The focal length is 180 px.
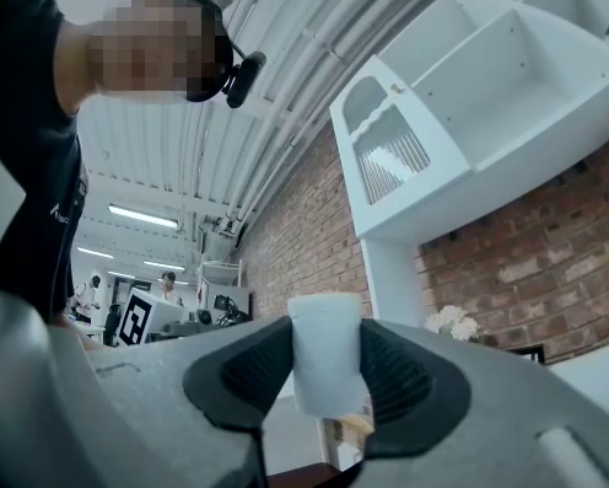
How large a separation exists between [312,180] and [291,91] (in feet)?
2.37

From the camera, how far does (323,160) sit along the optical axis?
1359 millimetres

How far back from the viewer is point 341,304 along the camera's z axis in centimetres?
10.4

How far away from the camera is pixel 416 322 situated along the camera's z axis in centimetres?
45.1

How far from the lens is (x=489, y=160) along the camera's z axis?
20.6 centimetres

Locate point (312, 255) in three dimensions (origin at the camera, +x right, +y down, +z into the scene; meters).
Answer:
(0.054, 0.078, 1.290)

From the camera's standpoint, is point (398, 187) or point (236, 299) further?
point (236, 299)

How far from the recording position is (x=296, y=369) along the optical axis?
109 mm

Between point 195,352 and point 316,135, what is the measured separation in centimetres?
184.3

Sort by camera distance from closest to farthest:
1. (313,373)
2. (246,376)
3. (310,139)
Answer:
1. (246,376)
2. (313,373)
3. (310,139)

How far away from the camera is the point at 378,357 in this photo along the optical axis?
8.7 cm

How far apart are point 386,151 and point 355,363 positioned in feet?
1.57

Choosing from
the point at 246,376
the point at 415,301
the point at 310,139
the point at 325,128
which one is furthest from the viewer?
the point at 310,139

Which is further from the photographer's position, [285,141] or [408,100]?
[285,141]

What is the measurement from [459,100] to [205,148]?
2531mm

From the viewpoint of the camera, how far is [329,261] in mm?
1106

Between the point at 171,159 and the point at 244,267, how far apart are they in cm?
199.2

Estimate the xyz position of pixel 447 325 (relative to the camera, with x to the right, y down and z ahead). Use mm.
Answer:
(345, 211, 365)

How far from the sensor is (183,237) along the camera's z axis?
161.74 inches

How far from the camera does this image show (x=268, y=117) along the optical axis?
1.34 metres

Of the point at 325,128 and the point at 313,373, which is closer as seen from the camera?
the point at 313,373

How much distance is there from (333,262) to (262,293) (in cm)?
134.1

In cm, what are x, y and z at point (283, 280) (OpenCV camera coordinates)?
(-19.6, 33.3, 167.6)
